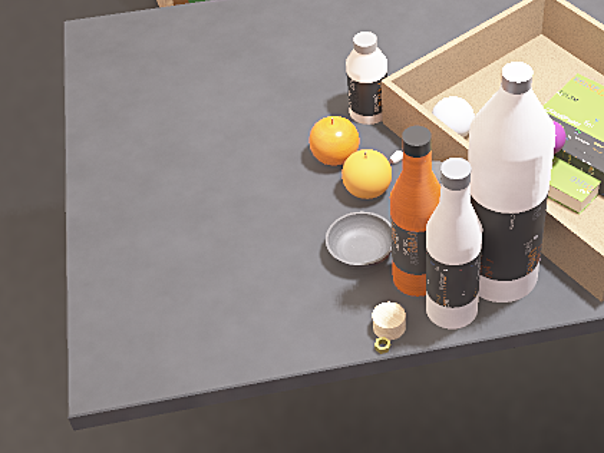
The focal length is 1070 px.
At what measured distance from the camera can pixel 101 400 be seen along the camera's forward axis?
3.918 feet

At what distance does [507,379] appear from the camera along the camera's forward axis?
1903mm

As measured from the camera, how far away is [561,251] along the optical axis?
1.24 metres

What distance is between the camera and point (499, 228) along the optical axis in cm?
113.7

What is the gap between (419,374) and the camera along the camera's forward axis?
75.85 inches

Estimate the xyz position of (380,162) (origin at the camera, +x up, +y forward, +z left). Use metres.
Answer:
(0.079, 1.324, -0.097)

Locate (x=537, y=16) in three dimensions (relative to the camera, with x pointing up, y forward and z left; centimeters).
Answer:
(29.9, 150.7, -33.4)

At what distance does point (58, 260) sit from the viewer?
2.19 meters

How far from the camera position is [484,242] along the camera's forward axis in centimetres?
116.7

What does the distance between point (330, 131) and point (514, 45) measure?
336mm

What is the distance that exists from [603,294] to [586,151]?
8.07 inches

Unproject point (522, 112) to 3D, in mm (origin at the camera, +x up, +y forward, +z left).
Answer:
(112, 1041, -216)

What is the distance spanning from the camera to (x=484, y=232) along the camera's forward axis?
1155mm

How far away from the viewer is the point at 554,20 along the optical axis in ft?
4.92

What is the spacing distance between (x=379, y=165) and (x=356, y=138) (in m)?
0.07
